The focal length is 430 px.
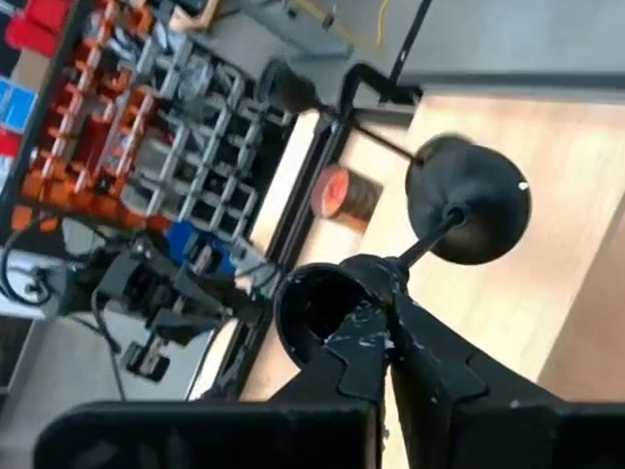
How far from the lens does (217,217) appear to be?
240.1 cm

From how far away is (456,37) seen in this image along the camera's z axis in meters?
1.776

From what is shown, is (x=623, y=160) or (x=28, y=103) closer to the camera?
(x=623, y=160)

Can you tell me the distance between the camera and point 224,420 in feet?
0.114

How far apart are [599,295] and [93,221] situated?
2.632 metres

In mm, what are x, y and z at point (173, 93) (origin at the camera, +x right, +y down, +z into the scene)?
(-659, -672, 2106)

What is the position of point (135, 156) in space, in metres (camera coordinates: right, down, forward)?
(-0.861, -0.380, 2.158)

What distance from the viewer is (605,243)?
0.245 meters

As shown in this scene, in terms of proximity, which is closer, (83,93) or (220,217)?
(83,93)

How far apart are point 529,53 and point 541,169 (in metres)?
1.447

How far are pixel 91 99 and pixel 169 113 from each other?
1.113ft

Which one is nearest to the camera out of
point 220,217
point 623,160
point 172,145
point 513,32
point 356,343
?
point 356,343

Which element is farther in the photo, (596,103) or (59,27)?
(59,27)

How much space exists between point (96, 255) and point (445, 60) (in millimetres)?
1667

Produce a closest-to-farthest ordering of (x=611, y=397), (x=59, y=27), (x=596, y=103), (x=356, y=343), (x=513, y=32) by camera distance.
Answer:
(x=356, y=343)
(x=596, y=103)
(x=611, y=397)
(x=513, y=32)
(x=59, y=27)

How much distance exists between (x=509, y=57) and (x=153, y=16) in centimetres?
159.6

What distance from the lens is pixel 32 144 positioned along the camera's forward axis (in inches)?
77.99

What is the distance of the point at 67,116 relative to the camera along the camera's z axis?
197.8cm

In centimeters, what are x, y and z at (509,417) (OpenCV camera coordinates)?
(2.0, 1.9, 4.2)

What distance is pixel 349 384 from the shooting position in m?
0.061

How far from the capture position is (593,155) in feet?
0.848

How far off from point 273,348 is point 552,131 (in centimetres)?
56.7

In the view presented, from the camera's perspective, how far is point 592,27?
1.300 meters
